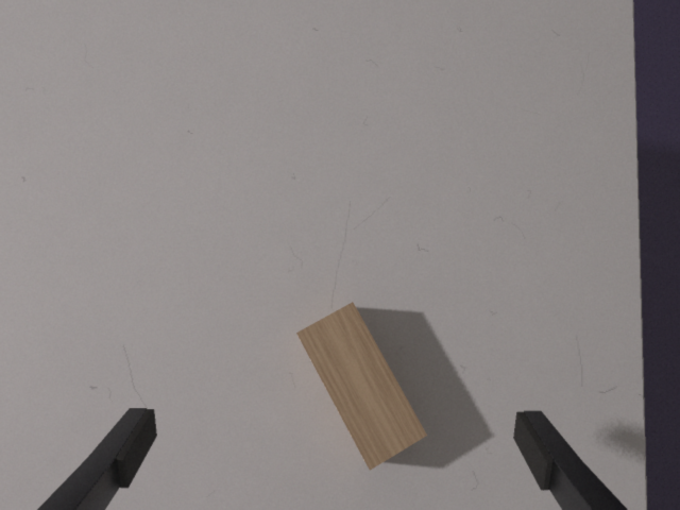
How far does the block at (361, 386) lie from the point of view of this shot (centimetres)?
25.0 cm

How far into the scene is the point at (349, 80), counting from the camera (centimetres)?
30.9 cm

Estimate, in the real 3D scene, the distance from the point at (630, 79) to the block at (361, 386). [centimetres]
25.8 cm

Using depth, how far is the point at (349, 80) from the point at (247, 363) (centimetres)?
17.8 cm

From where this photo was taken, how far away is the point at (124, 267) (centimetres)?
27.8 cm

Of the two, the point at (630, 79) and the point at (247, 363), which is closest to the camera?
the point at (247, 363)

